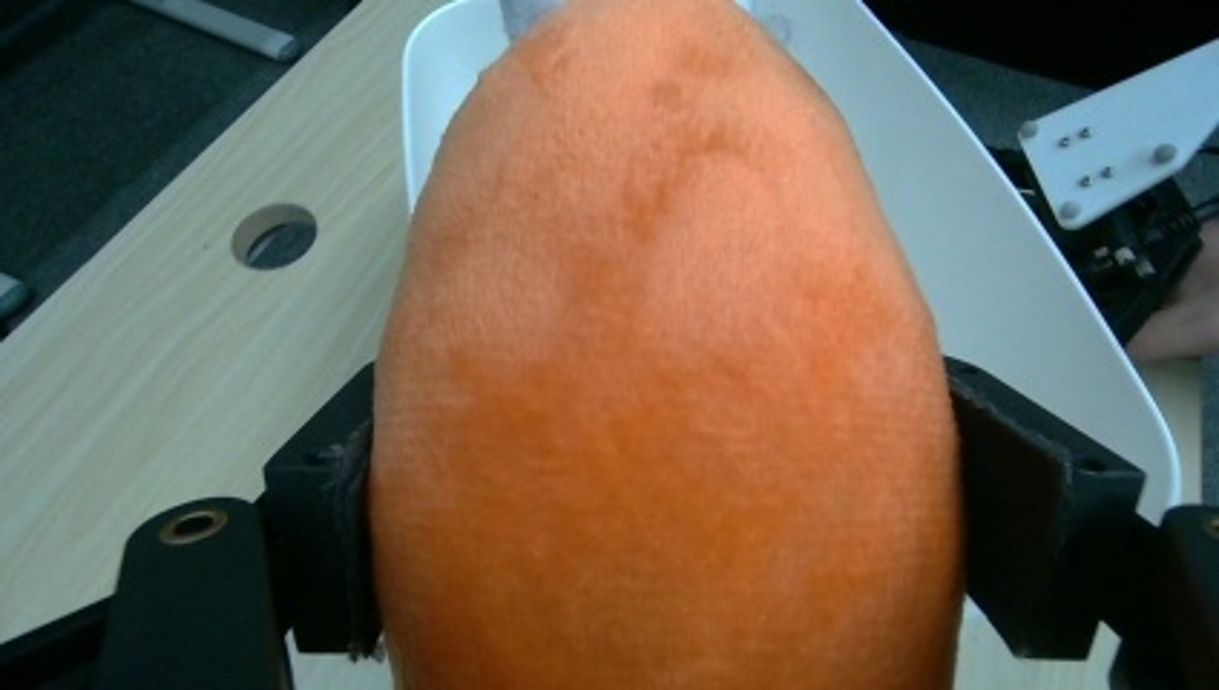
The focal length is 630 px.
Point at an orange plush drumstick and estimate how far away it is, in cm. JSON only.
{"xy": [665, 493], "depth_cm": 6.0}
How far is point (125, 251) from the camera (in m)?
0.36
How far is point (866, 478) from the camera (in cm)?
6.4
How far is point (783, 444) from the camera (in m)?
0.06
